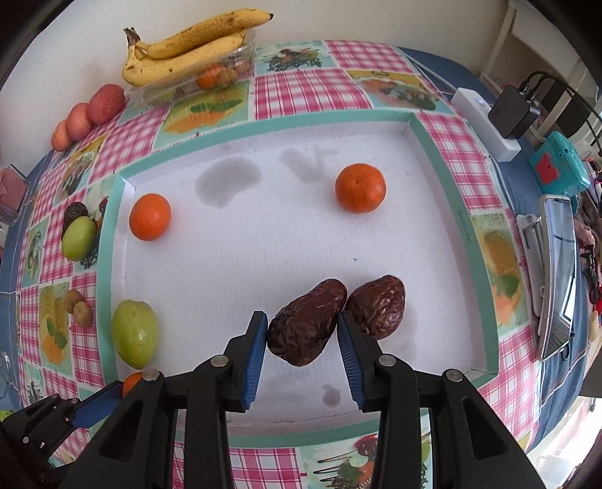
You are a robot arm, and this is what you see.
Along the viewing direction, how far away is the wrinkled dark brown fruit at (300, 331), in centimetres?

10.7 centimetres.

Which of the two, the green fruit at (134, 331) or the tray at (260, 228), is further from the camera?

Farther: the tray

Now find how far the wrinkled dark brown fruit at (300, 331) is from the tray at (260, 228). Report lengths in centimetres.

It's about 8.8 centimetres.

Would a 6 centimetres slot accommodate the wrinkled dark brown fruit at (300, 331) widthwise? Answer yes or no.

yes

